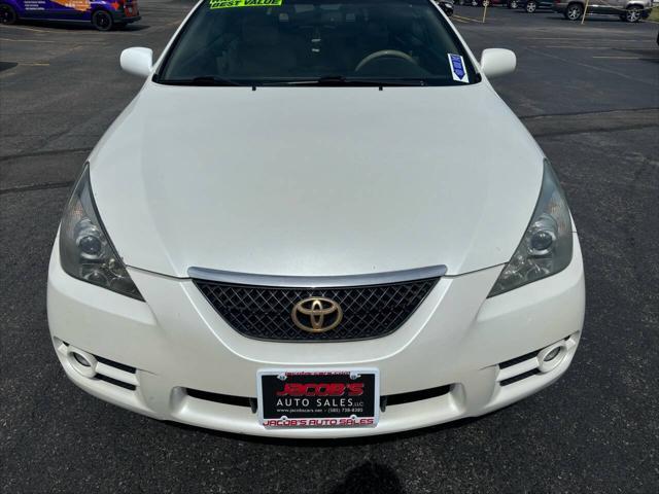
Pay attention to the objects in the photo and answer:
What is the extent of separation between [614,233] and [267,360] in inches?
114

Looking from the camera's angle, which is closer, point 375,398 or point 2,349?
point 375,398

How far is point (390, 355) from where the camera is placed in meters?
1.39

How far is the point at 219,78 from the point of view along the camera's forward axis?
8.14ft

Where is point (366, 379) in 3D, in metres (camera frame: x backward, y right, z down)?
(-1.39, 0.10, 0.35)

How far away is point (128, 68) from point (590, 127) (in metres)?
5.04

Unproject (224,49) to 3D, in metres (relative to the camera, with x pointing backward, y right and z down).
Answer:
(-2.65, -0.53, -0.99)

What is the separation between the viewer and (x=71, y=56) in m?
10.3

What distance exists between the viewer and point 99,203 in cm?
164

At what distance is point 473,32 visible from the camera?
1623 cm

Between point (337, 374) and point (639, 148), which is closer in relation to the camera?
point (337, 374)

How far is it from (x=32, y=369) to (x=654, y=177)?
4.68m

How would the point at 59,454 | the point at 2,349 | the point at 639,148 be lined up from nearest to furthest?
the point at 59,454 → the point at 2,349 → the point at 639,148

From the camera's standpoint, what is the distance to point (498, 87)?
7961 mm

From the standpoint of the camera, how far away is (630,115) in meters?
6.56

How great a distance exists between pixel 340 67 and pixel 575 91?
6.70 meters

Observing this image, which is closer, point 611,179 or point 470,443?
point 470,443

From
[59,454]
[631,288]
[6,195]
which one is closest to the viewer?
[59,454]

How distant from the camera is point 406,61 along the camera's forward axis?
2600 millimetres

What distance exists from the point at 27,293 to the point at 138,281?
155 centimetres

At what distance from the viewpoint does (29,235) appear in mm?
3211

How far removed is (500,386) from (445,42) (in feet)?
6.22

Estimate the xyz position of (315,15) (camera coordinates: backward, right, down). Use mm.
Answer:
(-2758, -73, -1214)
